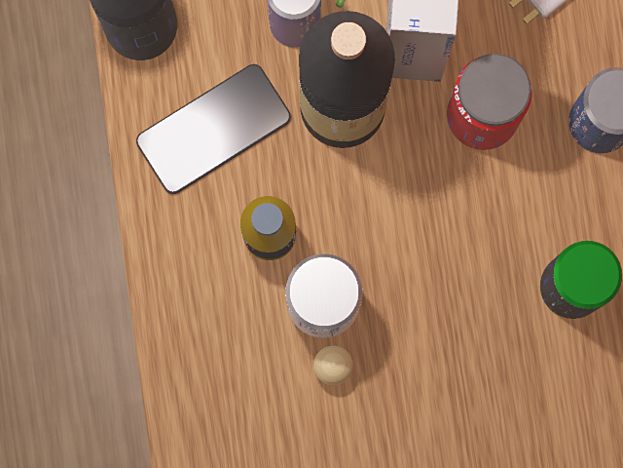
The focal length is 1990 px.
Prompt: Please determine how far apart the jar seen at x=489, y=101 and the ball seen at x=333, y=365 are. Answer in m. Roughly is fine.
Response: 0.3 m

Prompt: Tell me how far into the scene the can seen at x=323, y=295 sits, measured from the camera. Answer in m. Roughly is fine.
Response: 1.9 m

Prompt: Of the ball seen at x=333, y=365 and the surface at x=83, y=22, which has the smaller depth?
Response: The ball seen at x=333, y=365

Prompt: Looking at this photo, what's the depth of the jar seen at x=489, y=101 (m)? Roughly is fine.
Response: 1.9 m

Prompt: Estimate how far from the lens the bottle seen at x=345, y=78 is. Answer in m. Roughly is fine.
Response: 1.8 m

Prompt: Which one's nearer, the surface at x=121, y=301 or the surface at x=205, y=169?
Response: The surface at x=205, y=169

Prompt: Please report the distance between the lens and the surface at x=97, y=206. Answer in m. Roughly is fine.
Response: 2.7 m

